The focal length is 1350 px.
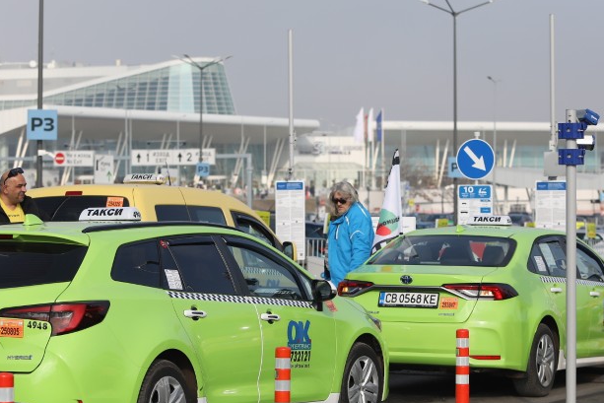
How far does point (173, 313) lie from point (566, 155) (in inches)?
165

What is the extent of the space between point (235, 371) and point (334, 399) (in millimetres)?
1434

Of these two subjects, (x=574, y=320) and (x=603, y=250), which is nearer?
(x=574, y=320)

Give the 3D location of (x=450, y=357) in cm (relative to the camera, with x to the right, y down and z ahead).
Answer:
(140, 147, 1276)

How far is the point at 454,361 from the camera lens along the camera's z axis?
1280cm

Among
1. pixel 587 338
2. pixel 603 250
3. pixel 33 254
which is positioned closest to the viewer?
pixel 33 254

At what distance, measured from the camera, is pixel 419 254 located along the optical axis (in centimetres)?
1372

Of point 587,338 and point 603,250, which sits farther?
point 603,250

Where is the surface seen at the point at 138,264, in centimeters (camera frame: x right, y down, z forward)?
(-108, 42, 897)

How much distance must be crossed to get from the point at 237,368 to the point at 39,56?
26.0 meters

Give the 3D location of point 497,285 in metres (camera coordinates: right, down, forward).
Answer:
(1.86, 0.80, 12.89)

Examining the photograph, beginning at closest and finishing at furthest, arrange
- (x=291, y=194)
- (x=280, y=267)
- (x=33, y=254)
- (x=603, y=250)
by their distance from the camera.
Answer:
(x=33, y=254) → (x=280, y=267) → (x=291, y=194) → (x=603, y=250)

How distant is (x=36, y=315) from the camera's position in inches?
325

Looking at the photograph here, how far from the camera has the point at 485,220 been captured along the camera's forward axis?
1549cm

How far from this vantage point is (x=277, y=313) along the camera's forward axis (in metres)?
9.99

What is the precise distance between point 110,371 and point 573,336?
479 centimetres

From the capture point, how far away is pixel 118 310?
8494 mm

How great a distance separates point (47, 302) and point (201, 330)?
1.25 meters

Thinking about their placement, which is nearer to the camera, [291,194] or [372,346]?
[372,346]

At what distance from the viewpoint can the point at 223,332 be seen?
9329 mm

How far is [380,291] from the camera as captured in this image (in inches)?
521

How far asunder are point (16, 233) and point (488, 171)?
15.6m

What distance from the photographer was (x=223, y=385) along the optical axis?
9.33 m
